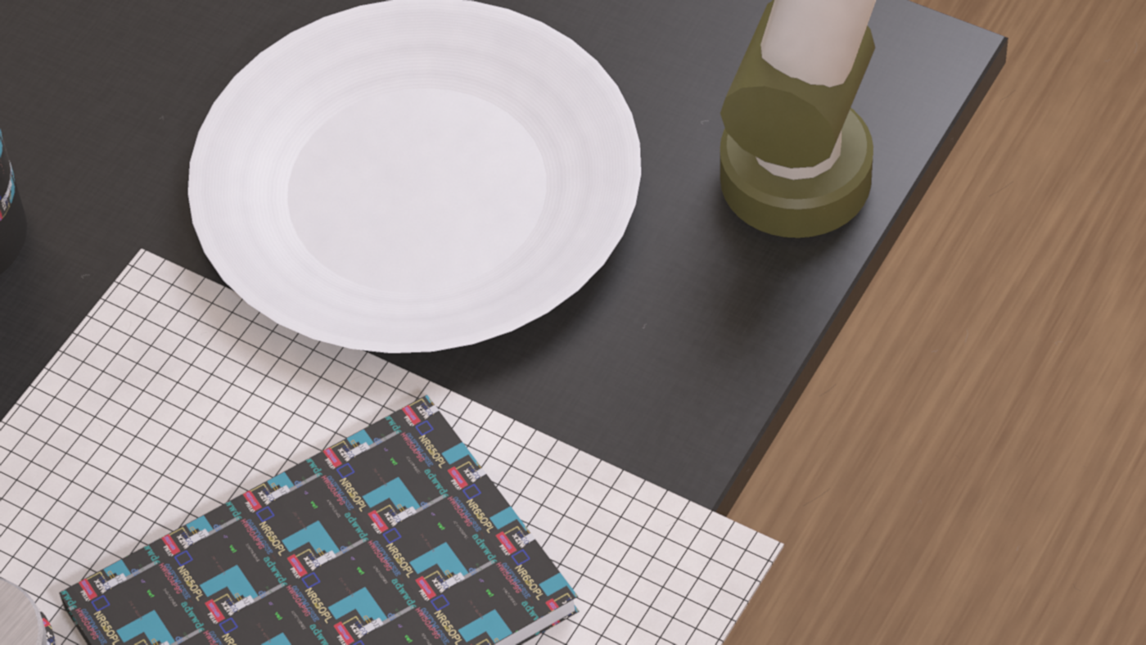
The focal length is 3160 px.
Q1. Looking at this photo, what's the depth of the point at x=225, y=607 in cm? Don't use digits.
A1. one hundred sixty-nine centimetres

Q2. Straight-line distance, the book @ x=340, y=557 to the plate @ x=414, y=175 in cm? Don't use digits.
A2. twenty-eight centimetres

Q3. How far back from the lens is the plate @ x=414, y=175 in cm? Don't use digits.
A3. one hundred eighty-eight centimetres

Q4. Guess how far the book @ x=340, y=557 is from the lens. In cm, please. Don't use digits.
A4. one hundred seventy-one centimetres

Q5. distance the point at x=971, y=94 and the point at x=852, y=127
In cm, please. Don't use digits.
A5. ten centimetres

